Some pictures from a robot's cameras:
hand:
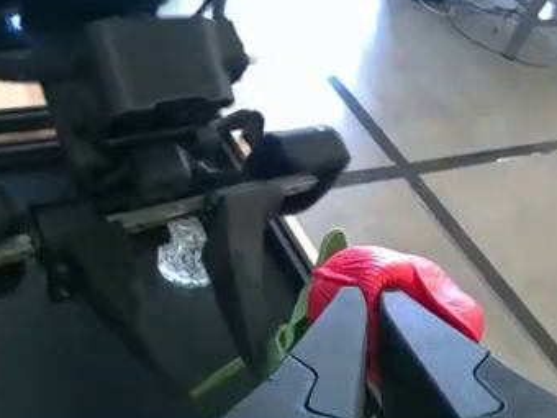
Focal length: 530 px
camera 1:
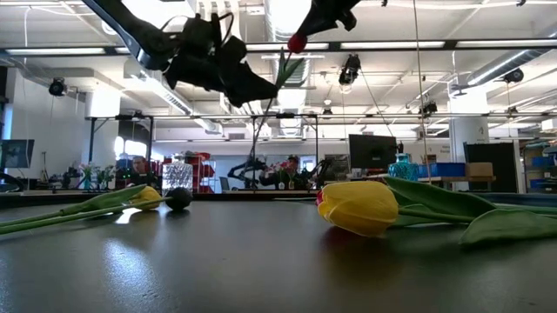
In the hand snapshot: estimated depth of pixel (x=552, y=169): 224 cm
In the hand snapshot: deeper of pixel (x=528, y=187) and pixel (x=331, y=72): Pixel (x=331, y=72)
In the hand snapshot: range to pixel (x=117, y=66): 21 cm
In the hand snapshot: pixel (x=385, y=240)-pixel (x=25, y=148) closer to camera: Pixel (x=25, y=148)
